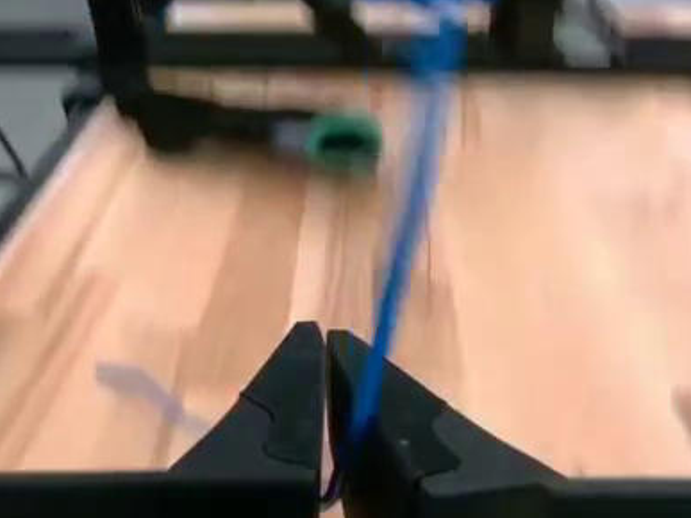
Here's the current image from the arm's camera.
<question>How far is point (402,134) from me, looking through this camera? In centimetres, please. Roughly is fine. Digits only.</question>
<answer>45</answer>
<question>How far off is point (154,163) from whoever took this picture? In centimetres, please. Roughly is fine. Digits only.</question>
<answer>41</answer>
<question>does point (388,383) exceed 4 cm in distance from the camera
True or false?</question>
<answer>True.</answer>
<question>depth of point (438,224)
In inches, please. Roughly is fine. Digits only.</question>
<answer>15</answer>
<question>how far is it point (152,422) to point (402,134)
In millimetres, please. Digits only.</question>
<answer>288</answer>
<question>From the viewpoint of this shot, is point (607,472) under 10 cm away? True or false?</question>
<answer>False.</answer>
